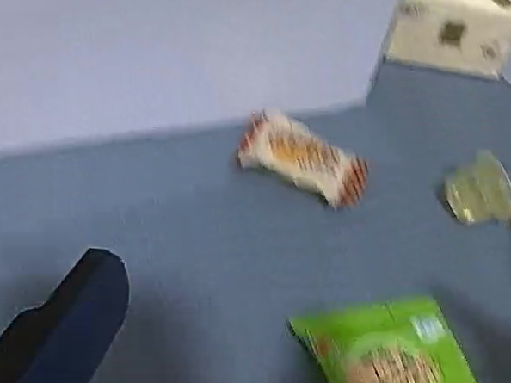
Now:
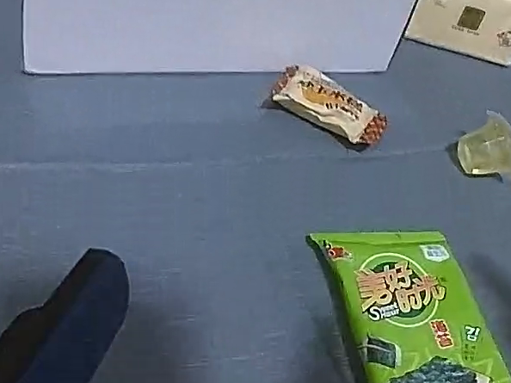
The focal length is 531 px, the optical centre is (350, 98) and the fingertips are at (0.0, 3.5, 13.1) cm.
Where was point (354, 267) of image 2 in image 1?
[341, 361]
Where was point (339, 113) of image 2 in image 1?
[314, 171]
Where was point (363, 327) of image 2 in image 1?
out of view
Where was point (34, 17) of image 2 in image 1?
out of view
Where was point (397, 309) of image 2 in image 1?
out of view
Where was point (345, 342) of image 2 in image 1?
out of view
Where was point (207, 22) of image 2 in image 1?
[159, 83]
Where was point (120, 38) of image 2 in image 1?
[66, 111]
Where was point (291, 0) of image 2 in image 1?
[250, 47]
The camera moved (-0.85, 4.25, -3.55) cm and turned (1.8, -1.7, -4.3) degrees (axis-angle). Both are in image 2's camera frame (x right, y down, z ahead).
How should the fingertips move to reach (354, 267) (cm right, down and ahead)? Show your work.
Match in image 1: (341, 361)
Lens distortion: too large to triangulate
Depth by eye ~ 24.8 cm
Right of the camera ~ 0.2 cm
Down from the camera ~ 8.2 cm
Offset = (right, down, depth) - fingertips = (0.2, 8.2, 24.8) - (0.0, 3.5, 13.1) = (0.2, 4.7, 11.7) cm
Between the fingers? no
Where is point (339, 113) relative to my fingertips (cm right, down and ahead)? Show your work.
Match in image 1: (314, 171)
Lens distortion: small
Without the rotation = (314, 171) rotated by (-1.8, 1.7, 4.3) degrees = (324, 186)
Disparity in y = 186 - 113 = 73 px
Pixels from centre = 186 - 98 = 88 px
Depth = (focal length * move down - pixels from centre * move ahead) / disparity = (531 * 4.25 - 88 * (-3.55)) / 73 = (2256.75 - (-312.4)) / 73 = 2569.15 / 73 = 35.2 cm
Right of the camera = (x - centre x) * depth / focal length = (339 - 350) * 35.2 / 531 = -0.7 cm
Down from the camera = (y - centre y) * depth / focal length = (113 - 98) * 35.2 / 531 = 1.0 cm
Offset = (right, down, depth) - fingertips = (-0.7, 1.0, 35.2) - (0.0, 3.5, 13.1) = (-0.7, -2.5, 22.1) cm
Between the fingers? no
